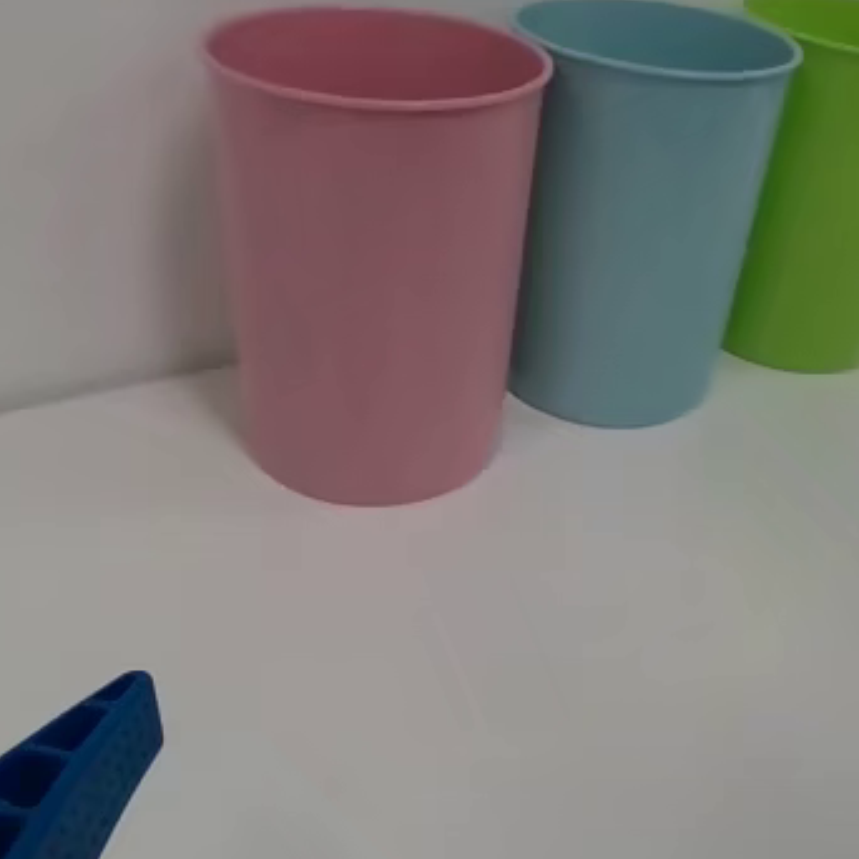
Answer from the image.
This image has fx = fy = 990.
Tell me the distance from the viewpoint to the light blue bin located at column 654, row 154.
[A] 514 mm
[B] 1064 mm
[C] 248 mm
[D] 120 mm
A
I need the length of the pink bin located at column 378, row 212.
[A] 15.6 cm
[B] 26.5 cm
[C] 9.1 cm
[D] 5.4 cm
B
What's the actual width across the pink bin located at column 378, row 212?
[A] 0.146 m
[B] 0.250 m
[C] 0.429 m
A
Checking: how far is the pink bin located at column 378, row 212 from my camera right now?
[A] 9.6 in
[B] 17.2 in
B
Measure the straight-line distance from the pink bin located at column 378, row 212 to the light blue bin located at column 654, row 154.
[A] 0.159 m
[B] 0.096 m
A
